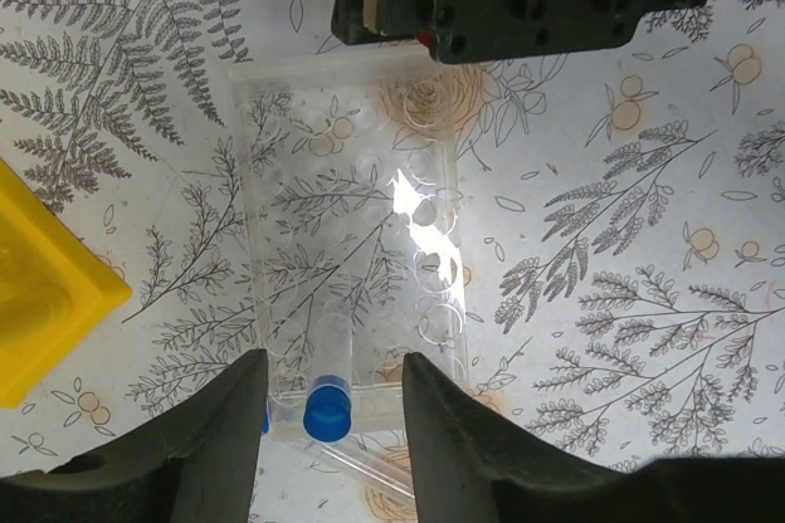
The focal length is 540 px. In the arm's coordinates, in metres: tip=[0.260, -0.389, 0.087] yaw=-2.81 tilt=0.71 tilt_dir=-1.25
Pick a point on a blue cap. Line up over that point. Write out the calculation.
Blue cap: pixel (327, 407)
Where the gripper would land: (337, 308)
Error right in the image ≈ -0.001 m
Error up in the image ≈ -0.010 m
Image right, in the arm's axes = (cos(yaw), sin(yaw)) = (cos(-2.81), sin(-2.81)) = (-0.946, -0.326)
Image up, in the arm's axes = (-sin(yaw), cos(yaw)) = (0.326, -0.946)
Move = error right × image right + error up × image up = -0.001 × (-0.946, -0.326) + (-0.010) × (0.326, -0.946) = (-0.002, 0.010) m
Target = tip + move = (0.260, -0.389) + (-0.002, 0.010) = (0.258, -0.379) m
Length of the move = √((-0.002)² + 0.010²) = 0.010 m
Lined up before moving (within 0.02 m)? 0.010 < 0.02, so yes
